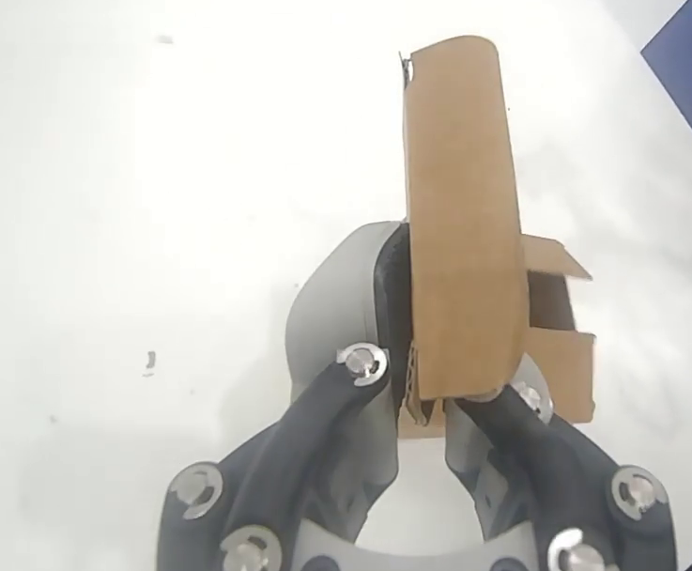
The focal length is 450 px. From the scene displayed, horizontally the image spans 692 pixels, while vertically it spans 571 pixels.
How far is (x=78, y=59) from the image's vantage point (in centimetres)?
28.3

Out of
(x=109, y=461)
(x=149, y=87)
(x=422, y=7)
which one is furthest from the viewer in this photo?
(x=422, y=7)

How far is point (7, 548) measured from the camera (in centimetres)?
18.8

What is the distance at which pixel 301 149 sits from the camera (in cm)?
29.3

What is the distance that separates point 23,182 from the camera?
0.813ft

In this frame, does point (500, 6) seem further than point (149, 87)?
Yes

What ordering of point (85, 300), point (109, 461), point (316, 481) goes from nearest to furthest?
point (316, 481)
point (109, 461)
point (85, 300)

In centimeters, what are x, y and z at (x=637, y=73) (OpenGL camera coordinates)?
(30.9, 22.7, -42.5)

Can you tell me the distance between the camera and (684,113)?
0.45 metres

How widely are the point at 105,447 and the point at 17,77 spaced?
215mm

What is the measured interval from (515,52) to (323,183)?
24.9 cm

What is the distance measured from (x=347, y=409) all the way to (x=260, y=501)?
22mm

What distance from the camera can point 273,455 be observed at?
0.08 meters

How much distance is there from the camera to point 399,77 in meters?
0.34

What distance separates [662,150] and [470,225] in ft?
1.39

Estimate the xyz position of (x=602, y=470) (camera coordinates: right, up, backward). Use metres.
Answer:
(0.044, -0.032, -0.072)

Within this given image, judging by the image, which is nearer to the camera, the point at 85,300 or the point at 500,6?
the point at 85,300

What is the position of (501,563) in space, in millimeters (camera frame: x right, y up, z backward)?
(21, -38, -59)

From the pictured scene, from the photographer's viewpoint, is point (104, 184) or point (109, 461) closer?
point (109, 461)

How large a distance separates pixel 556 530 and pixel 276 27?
35.9cm

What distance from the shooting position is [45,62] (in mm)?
278

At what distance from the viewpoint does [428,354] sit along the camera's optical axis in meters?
0.09
